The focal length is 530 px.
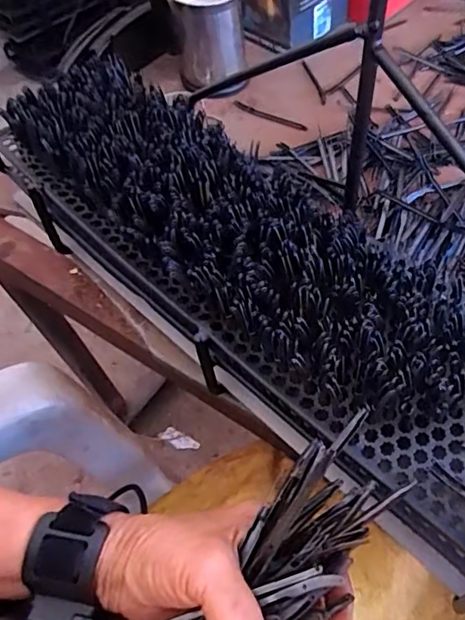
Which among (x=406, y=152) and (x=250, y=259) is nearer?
(x=250, y=259)

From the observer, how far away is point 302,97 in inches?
25.20

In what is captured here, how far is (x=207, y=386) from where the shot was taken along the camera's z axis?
43.4 cm

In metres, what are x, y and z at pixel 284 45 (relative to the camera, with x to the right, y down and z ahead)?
(0.076, -0.346, 0.684)

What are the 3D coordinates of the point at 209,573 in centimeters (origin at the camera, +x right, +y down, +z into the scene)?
(-0.7, 11.9, 24.7)

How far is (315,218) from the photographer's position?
361 millimetres

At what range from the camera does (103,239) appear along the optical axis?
0.423 m

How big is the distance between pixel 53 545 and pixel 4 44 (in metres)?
1.549

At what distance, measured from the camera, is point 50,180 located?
46.3cm

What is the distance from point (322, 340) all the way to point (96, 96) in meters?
0.308

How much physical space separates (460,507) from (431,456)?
31 mm

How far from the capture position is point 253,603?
243 millimetres

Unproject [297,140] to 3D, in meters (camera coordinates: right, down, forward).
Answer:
(0.079, -0.193, 0.594)

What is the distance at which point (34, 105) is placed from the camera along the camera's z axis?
1.516 feet

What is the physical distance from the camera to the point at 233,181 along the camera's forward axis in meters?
0.389

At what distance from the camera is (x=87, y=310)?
19.83 inches

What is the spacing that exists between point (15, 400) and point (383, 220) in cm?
33.9

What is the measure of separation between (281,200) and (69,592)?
263mm

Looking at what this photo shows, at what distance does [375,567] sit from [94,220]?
343 millimetres
